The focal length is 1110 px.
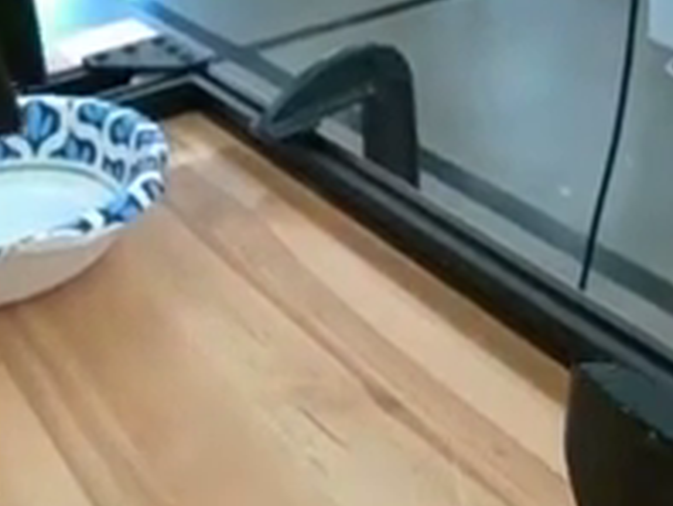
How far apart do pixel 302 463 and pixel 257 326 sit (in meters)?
0.088

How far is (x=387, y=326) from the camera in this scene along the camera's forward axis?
0.463m

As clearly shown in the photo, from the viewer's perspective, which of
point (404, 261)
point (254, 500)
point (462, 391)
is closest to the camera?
point (254, 500)

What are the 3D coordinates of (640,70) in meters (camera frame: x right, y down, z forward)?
(0.710, -0.437, 2.746)

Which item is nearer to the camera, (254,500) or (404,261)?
(254,500)

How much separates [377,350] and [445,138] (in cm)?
206.7

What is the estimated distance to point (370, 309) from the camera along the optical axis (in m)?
0.473

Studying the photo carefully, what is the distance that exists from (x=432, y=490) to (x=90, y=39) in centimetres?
48.3

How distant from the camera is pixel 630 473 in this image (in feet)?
0.326

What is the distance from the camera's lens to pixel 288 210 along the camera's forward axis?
0.550 metres

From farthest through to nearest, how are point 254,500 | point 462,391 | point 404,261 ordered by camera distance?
point 404,261, point 462,391, point 254,500

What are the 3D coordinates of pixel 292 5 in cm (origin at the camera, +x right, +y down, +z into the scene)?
(-14.1, -73.9, 329.9)

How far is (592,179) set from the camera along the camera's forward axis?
90.21 inches

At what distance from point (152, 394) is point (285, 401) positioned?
0.171ft

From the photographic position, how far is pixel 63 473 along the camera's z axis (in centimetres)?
39.1

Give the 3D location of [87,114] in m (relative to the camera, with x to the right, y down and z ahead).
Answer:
(-0.132, -0.072, 0.568)

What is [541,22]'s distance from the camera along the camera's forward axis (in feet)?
9.988

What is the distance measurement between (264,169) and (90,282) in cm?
12.8

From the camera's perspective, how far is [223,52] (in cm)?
300.0

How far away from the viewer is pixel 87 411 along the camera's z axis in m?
0.421

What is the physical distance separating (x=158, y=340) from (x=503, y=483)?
15.6 cm

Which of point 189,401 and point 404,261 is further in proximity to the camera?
point 404,261

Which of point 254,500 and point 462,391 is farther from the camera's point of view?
point 462,391
